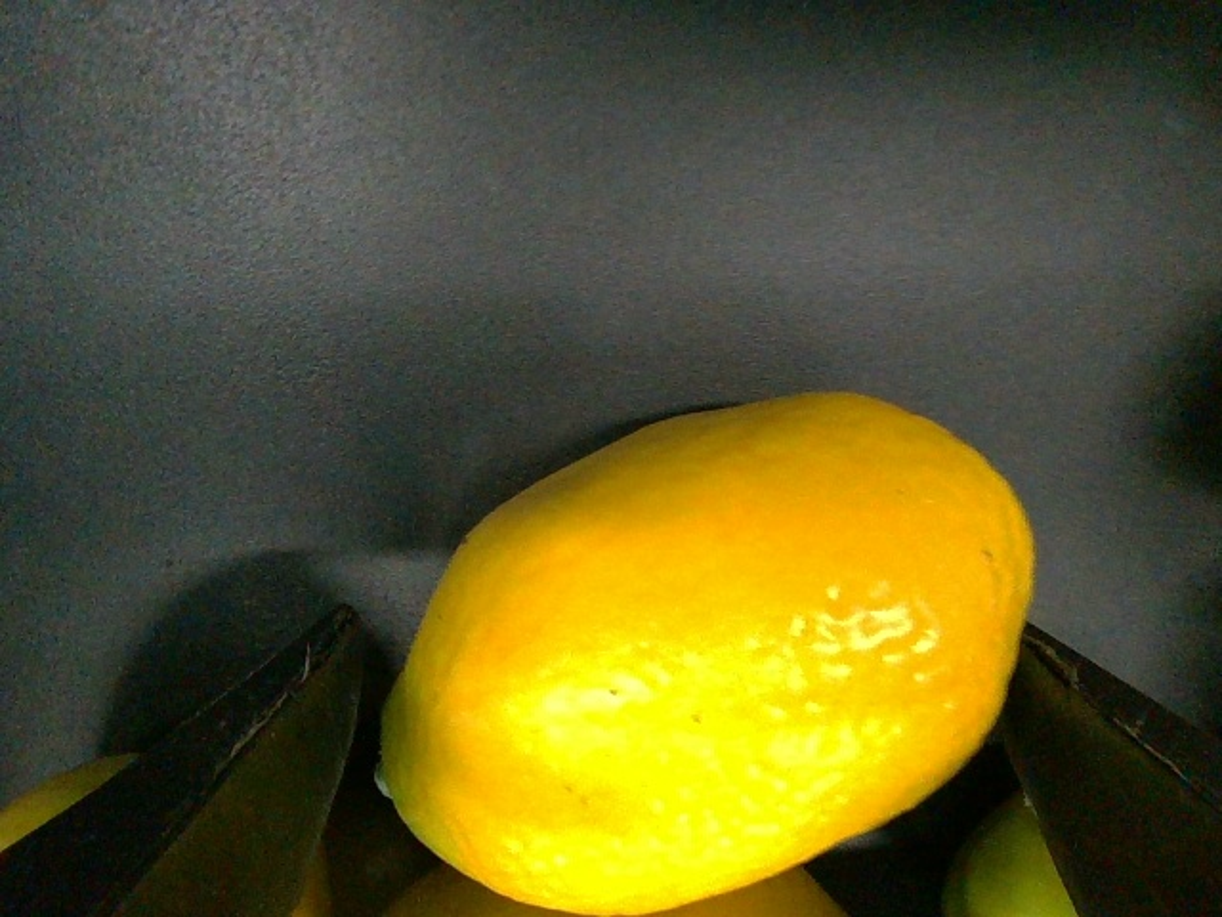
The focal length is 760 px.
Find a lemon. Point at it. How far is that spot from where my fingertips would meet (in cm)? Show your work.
Where the fingertips would meet: pixel (671, 638), depth ≈ 10.0 cm
Lemon: pixel (707, 650), depth ≈ 7.3 cm
Ahead = object depth − fingertip depth = 7.3 − 10.0 = -2.7 cm
Right of the fingertips ≈ 0.1 cm
Down from the fingertips ≈ -0.5 cm
Total distance = √(ahead² + right² + down²) = √((-2.7)² + 0.1² + (-0.5)²) = 2.7 cm
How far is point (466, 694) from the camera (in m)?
0.08
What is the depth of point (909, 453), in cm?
8.2
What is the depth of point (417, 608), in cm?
11.9
